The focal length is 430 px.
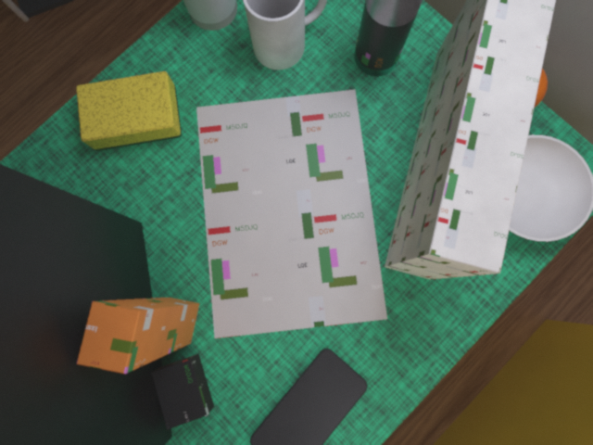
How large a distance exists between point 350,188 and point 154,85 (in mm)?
275

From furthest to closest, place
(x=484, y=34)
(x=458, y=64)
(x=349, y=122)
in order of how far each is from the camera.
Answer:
(x=349, y=122) > (x=458, y=64) > (x=484, y=34)

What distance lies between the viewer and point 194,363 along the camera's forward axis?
488mm

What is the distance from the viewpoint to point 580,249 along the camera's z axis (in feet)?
3.859

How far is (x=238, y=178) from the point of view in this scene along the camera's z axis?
553 millimetres

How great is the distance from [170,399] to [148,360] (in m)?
0.120

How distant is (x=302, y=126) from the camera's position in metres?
0.562

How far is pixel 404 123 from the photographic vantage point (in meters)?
0.560

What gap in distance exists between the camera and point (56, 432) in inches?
11.61

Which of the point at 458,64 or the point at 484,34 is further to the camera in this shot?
the point at 458,64

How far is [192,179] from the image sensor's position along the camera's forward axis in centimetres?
55.4

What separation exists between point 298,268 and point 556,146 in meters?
0.344

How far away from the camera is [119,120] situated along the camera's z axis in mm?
526

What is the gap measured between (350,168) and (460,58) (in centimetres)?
18.3

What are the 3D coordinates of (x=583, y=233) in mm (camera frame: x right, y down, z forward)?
(786, 29, 1183)

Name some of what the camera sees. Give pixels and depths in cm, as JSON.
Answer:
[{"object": "box", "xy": [182, 391], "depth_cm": 47.5}, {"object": "sponge", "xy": [128, 111], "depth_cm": 52.8}]

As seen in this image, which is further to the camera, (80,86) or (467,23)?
(80,86)

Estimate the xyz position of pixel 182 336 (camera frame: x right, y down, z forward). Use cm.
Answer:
(-12.6, 12.7, 48.0)
